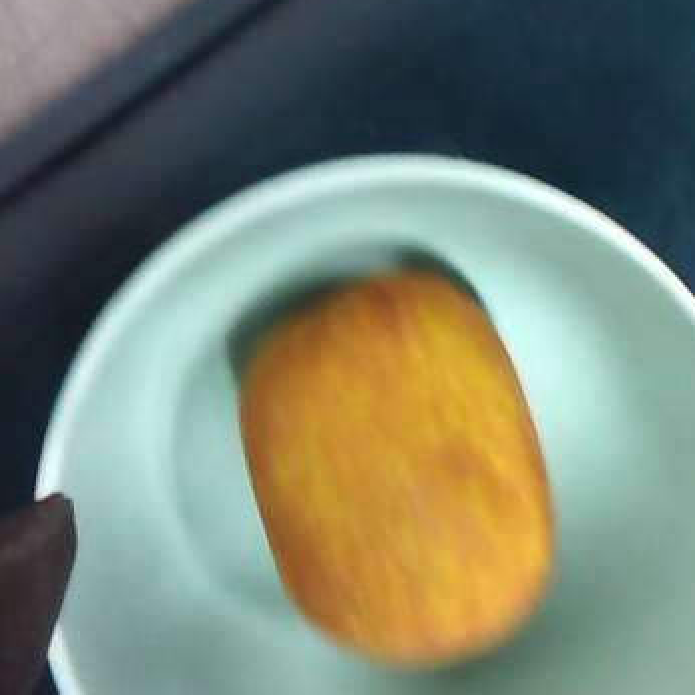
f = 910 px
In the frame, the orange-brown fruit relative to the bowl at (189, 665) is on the right.
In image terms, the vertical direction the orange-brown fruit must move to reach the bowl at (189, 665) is down.
